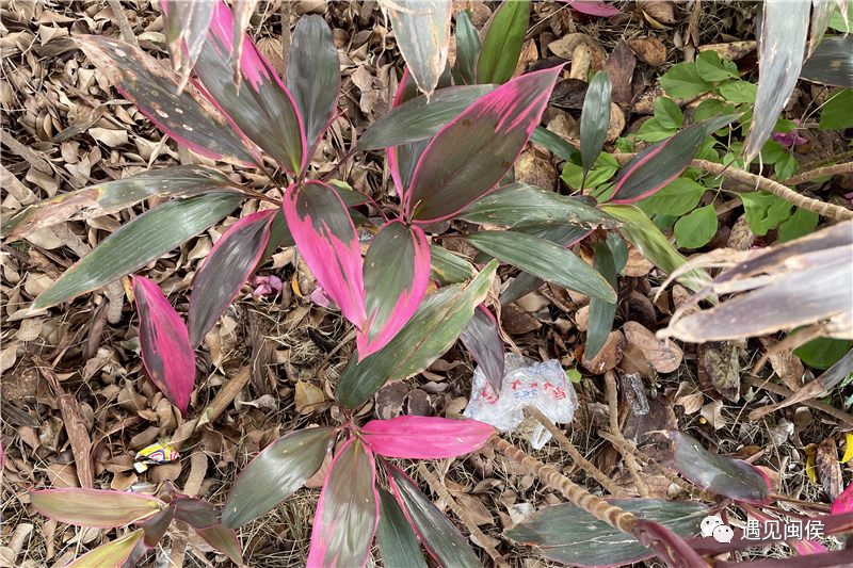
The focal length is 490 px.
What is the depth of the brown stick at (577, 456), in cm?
88.4
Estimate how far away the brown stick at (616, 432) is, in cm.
98.4
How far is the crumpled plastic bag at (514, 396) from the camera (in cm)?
107.3
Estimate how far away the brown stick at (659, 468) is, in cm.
89.6
